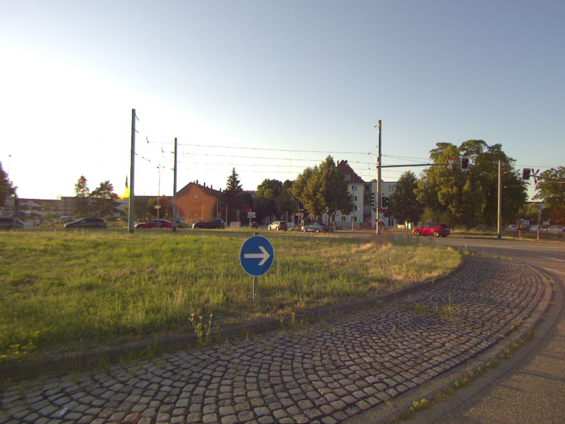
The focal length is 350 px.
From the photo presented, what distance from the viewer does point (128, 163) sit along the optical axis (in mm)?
25023

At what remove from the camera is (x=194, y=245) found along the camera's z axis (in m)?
12.0

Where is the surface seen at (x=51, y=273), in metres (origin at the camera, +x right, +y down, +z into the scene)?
(-4.26, 1.09, 6.61)

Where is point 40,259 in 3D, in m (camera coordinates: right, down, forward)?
(-5.82, 1.09, 8.60)

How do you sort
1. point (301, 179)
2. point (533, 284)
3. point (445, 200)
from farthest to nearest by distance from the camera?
point (301, 179) > point (445, 200) > point (533, 284)

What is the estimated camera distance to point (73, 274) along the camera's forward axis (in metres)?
6.63

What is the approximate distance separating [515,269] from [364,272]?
4.96 metres

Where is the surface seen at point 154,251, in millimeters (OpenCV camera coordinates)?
(-3630, 1070, 10058)

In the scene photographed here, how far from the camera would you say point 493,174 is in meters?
47.3

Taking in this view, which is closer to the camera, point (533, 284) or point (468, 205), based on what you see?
point (533, 284)

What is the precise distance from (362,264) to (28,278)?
23.5 ft

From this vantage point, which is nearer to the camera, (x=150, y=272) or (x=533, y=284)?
(x=150, y=272)

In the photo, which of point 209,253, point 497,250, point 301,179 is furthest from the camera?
point 301,179

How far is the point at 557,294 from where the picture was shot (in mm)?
6677

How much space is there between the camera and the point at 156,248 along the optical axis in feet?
35.3

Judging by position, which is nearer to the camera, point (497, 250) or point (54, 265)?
point (54, 265)

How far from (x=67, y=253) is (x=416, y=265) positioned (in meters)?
9.41

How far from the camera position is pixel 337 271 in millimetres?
7426

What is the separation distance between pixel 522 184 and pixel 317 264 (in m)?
61.2

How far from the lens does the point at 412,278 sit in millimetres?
7172

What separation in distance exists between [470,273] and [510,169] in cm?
6155

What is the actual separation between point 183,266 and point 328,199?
174 ft

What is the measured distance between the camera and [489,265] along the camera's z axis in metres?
10.3
